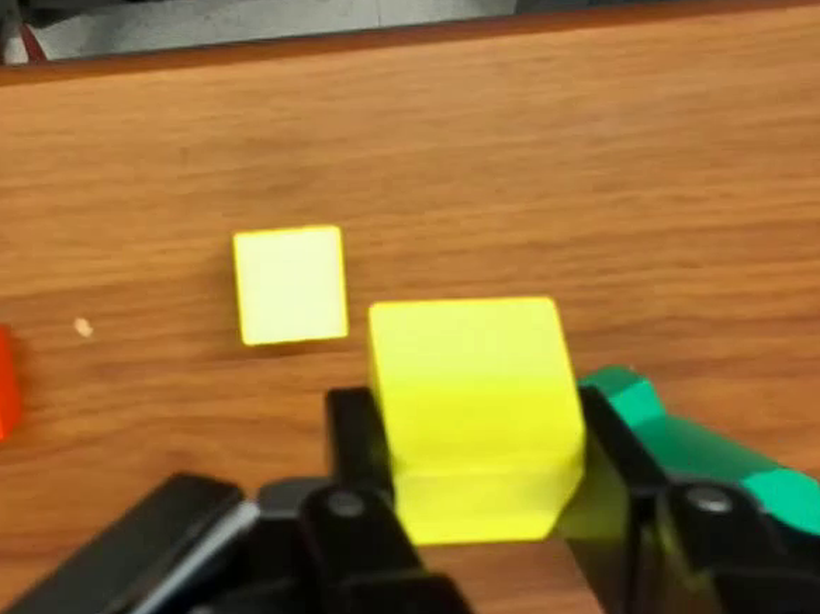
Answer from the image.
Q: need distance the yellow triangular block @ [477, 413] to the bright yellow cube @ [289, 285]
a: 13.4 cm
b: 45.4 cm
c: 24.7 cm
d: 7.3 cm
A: a
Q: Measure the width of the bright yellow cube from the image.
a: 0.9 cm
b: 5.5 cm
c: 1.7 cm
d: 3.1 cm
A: d
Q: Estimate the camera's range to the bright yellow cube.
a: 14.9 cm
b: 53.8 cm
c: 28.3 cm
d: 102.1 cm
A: c
